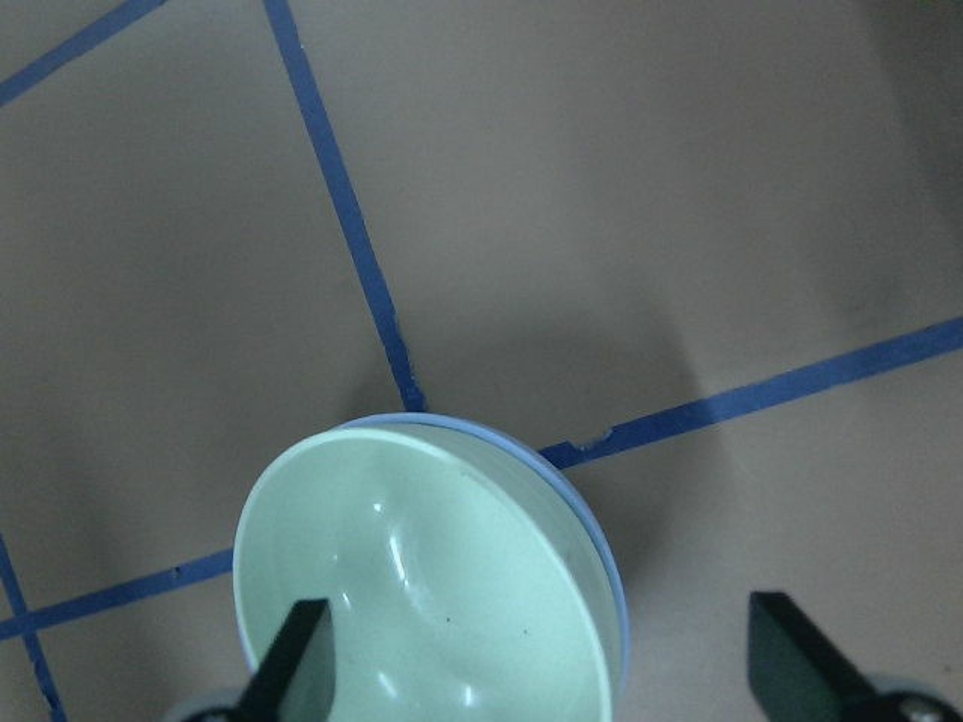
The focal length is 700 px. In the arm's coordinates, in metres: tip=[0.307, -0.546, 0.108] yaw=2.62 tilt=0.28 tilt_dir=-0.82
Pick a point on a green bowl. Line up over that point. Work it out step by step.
Green bowl: at (431, 587)
Where the gripper would land: (561, 565)
Error right in the picture ≈ -0.063 m
Error up in the picture ≈ -0.033 m
Picture right, in the arm's axes = (cos(yaw), sin(yaw)) = (cos(2.62), sin(2.62)) = (-0.867, 0.498)
Picture up, in the arm's axes = (-sin(yaw), cos(yaw)) = (-0.498, -0.867)
Move = error right × picture right + error up × picture up = -0.063 × (-0.867, 0.498) + (-0.033) × (-0.498, -0.867) = (0.071, -0.003) m
Goal = tip + move = (0.307, -0.546) + (0.071, -0.003) = (0.378, -0.549) m
Distance to move = √(0.071² + (-0.003)²) = 0.071 m
Lined up before the move (within 0.02 m)? 0.071 ≥ 0.02, so no
